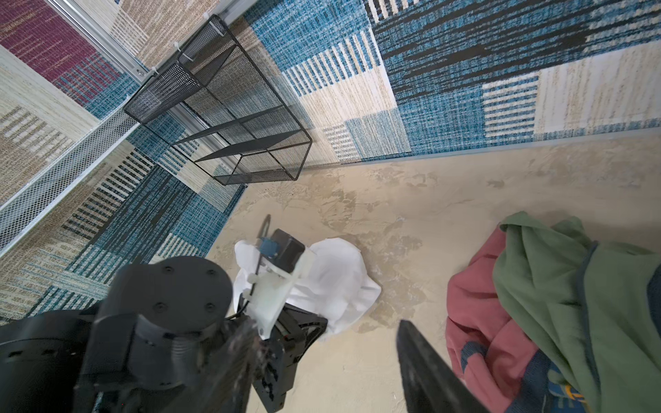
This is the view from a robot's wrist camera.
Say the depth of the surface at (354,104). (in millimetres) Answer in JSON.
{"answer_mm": 500}

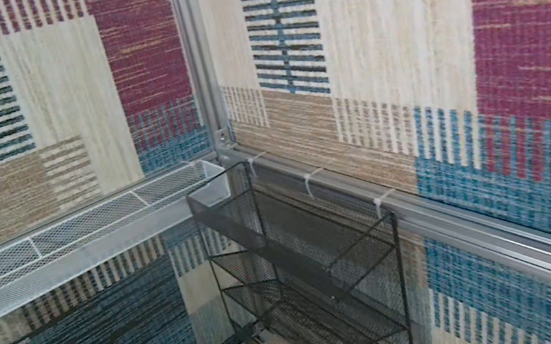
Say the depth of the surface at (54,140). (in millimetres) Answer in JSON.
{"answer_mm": 684}

